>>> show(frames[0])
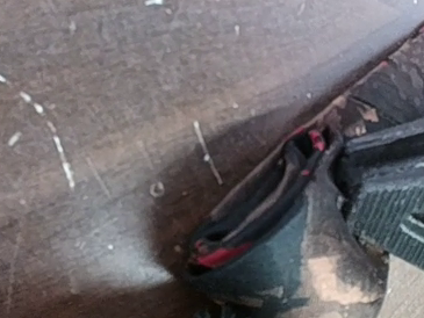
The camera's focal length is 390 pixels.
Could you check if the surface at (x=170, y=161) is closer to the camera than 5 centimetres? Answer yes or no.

No.

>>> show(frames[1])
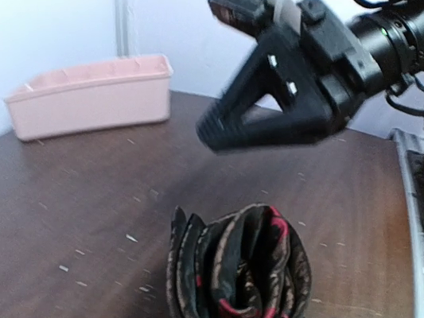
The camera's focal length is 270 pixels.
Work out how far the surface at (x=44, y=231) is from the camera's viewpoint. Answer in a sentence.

The surface at (x=44, y=231) lies at roughly 22.5 centimetres from the camera.

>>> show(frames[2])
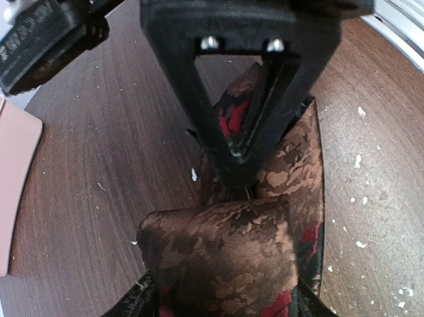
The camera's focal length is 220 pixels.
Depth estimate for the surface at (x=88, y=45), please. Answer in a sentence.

In this image, the depth of the surface at (x=88, y=45) is roughly 7.3 centimetres.

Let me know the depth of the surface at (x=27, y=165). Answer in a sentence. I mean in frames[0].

Along the camera's viewing axis, the surface at (x=27, y=165) is 8.0 centimetres out.

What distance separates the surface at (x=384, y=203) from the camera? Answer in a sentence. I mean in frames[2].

Relative to the camera, the surface at (x=384, y=203) sits at a depth of 9.9 centimetres.

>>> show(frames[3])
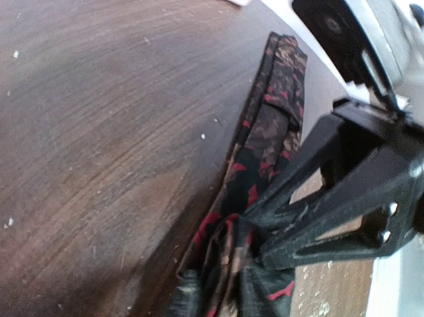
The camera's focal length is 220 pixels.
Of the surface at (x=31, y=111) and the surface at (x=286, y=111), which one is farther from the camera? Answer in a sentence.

Of the surface at (x=286, y=111) and the surface at (x=31, y=111), the one farther from the camera is the surface at (x=286, y=111).

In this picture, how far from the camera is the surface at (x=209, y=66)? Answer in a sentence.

Looking through the camera, the surface at (x=209, y=66) is about 19.4 centimetres away.

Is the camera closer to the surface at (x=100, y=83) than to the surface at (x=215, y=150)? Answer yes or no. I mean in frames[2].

No.

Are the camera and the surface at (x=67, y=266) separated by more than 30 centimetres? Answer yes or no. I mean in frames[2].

No.

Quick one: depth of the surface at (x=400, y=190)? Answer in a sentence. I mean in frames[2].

Looking through the camera, the surface at (x=400, y=190) is about 9.7 centimetres away.

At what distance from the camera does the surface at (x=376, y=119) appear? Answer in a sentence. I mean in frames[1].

Along the camera's viewing axis, the surface at (x=376, y=119) is 48.8 centimetres out.

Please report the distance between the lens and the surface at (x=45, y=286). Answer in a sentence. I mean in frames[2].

The estimated depth of the surface at (x=45, y=286) from the camera is 18.4 centimetres.

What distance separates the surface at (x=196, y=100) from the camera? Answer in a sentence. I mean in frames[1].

Measured from the camera, the surface at (x=196, y=100) is 56.3 centimetres away.

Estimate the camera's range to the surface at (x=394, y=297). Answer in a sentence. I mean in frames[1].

In camera coordinates, the surface at (x=394, y=297) has a depth of 15.8 centimetres.

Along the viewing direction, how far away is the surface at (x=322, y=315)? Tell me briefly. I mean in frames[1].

The depth of the surface at (x=322, y=315) is 15.6 centimetres.

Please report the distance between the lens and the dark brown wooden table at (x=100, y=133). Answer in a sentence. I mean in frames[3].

Relative to the camera, the dark brown wooden table at (x=100, y=133) sits at a depth of 11.5 centimetres.

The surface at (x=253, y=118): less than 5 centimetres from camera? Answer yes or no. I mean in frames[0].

No.

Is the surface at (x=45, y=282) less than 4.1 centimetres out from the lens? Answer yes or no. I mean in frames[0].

No.

